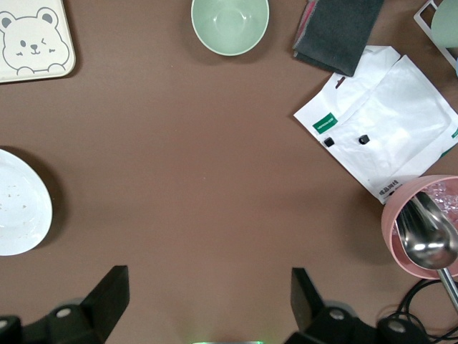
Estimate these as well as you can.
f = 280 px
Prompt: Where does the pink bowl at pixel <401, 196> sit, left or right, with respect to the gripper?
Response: right

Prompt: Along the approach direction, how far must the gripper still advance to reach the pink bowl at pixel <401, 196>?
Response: about 31.6 cm

